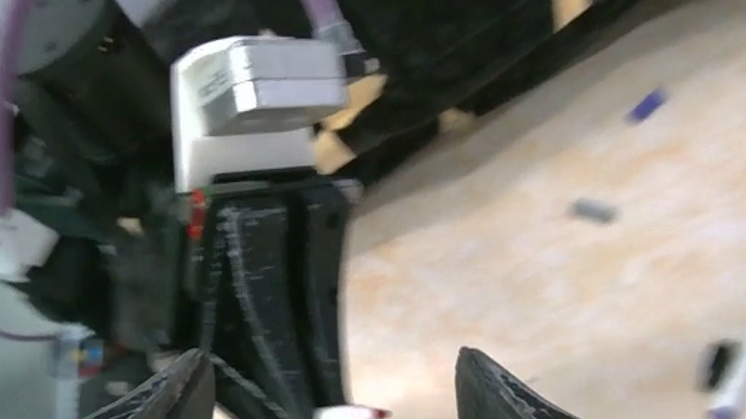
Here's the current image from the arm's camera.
Which direction and how far sideways to align the fingertips with the white pen at [737, 385]?
Right: 9.8 inches

Estimate depth: the white pen at [737, 385].
Approx. 15.9 inches

